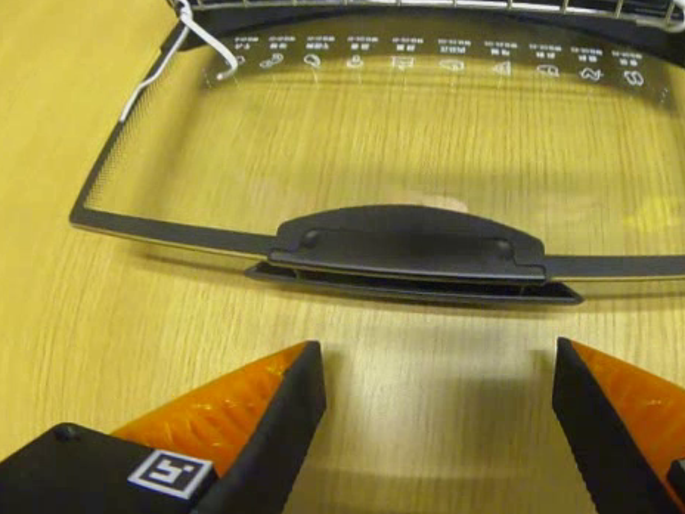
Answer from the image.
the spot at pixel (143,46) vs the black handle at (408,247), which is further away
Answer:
the spot at pixel (143,46)
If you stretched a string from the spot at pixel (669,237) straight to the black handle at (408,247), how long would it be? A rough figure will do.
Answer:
10 cm
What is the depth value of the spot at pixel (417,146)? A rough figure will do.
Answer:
18 cm
